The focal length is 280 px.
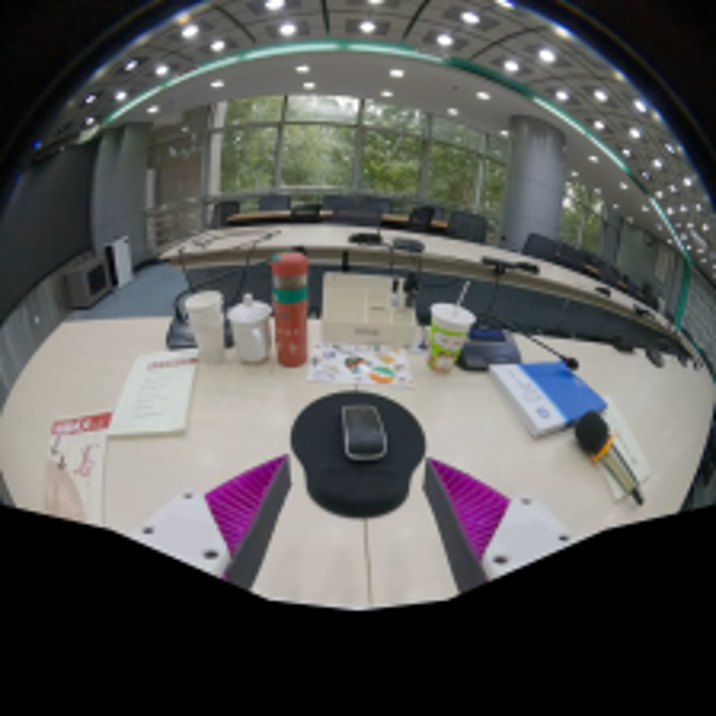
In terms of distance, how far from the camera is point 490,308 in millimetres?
2045

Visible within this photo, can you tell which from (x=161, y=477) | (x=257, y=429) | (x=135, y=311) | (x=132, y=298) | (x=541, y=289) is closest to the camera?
(x=161, y=477)

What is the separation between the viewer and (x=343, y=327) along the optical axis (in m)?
0.632

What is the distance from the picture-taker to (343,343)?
25.57 inches

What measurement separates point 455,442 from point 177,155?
19.667 ft

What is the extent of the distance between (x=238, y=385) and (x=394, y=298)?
0.415 m

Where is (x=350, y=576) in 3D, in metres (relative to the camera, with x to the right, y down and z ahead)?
(-0.010, 0.250, 0.244)

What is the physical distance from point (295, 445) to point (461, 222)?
323.3cm

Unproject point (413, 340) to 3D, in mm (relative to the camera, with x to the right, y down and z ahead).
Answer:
(140, -42, 699)

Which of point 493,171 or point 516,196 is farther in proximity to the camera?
point 493,171

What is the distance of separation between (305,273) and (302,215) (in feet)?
7.851

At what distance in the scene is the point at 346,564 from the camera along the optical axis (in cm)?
25.8

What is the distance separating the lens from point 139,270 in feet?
12.027

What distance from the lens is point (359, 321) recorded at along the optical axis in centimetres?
64.6

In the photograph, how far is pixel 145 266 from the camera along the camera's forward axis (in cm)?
381.1

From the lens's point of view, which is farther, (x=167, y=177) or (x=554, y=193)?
(x=167, y=177)

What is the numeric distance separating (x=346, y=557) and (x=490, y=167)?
6222 millimetres

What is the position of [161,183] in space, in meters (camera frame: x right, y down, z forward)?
(-3.785, -3.327, 3.471)

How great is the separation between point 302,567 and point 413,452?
0.238m

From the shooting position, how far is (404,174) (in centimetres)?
435.0

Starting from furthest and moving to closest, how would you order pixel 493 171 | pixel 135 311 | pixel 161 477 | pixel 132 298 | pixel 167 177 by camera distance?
pixel 493 171 → pixel 167 177 → pixel 132 298 → pixel 135 311 → pixel 161 477

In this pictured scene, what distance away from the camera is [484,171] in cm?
423.5

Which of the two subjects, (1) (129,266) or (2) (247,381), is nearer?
(2) (247,381)
